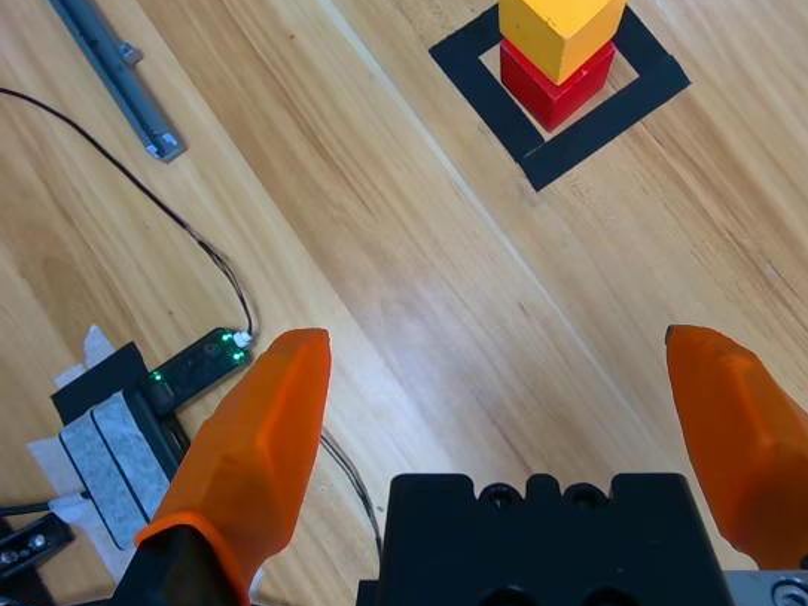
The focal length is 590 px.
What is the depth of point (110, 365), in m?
0.32
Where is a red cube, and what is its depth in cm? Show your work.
Location: (551, 101)
Edge pixels: (504, 84), (602, 87)
Size in the image = sqrt((602 - 504)**2 + (87 - 84)**2) = 98 px
Real size ~ 5.2 cm
Depth = focal length * real size / size in the image = 590 * 5.2 / 98 = 31.3 cm
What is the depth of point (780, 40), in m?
0.31
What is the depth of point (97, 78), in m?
0.34
